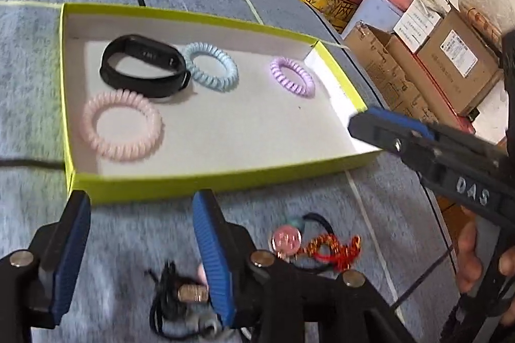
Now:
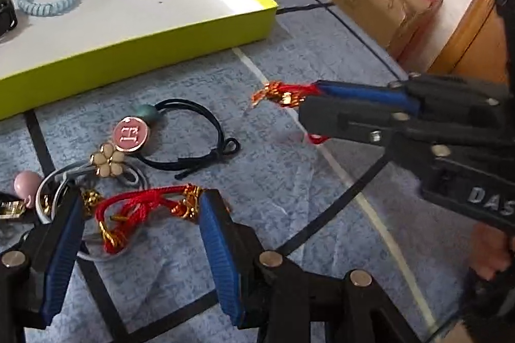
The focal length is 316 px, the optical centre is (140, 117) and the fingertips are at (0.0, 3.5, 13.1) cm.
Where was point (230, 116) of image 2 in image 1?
[341, 234]
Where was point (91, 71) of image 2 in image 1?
[261, 177]
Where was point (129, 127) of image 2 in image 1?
[288, 234]
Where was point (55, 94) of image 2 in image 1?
[227, 187]
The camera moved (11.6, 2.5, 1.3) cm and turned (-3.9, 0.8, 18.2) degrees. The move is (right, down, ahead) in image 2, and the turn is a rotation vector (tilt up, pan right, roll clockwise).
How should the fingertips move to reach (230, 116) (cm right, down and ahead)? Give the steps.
Same point in image 1: (341, 234)
Lens distortion: too large to triangulate
Depth ≈ 18.9 cm
Right of the camera ≈ 5.6 cm
Down from the camera ≈ -0.1 cm
Offset = (right, down, depth) − fingertips = (5.6, -0.1, 18.9) − (0.0, 3.5, 13.1) = (5.6, -3.6, 5.8) cm
If I closed now, would that point be between the fingertips? no
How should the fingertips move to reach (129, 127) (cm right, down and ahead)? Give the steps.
Same point in image 1: (288, 234)
Lens distortion: too large to triangulate
Depth ≈ 16.9 cm
Right of the camera = (x − centre x) × depth ÷ focal length = (129 − 140) × 16.9 ÷ 316 = -0.6 cm
Down from the camera = (y − centre y) × depth ÷ focal length = (127 − 117) × 16.9 ÷ 316 = 0.5 cm
Offset = (right, down, depth) − fingertips = (-0.6, 0.5, 16.9) − (0.0, 3.5, 13.1) = (-0.6, -3.0, 3.8) cm
If I closed now, would that point be between the fingertips? no
